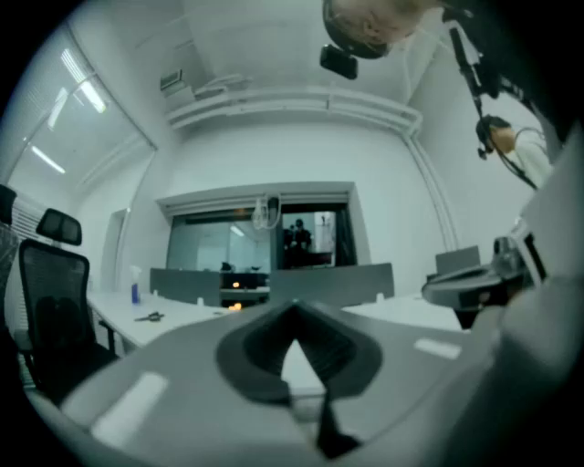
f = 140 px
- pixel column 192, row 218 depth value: 5 feet
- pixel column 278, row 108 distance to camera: 4 feet
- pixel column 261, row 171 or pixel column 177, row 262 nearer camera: pixel column 261, row 171
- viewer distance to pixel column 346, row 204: 4 feet
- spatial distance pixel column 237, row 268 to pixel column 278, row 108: 7 feet
